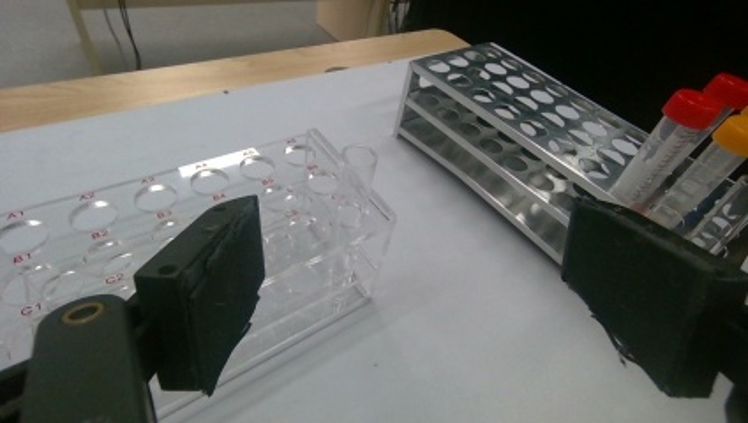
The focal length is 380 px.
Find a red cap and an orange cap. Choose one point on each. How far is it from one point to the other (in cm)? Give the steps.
Red cap: pixel (692, 110), depth ≈ 18.0 cm
Orange cap: pixel (731, 134), depth ≈ 18.9 cm
Difference in the image plane ≈ 2.8 cm
Depth difference = 18.9 - 18.0 = 0.9 cm
Total distance = sqrt(difference in the image plane^2 + depth difference^2) = sqrt(2.8^2 + 0.9^2) = 2.9 cm
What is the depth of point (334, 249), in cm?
16.8
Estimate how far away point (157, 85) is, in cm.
38.4
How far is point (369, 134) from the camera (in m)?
0.35
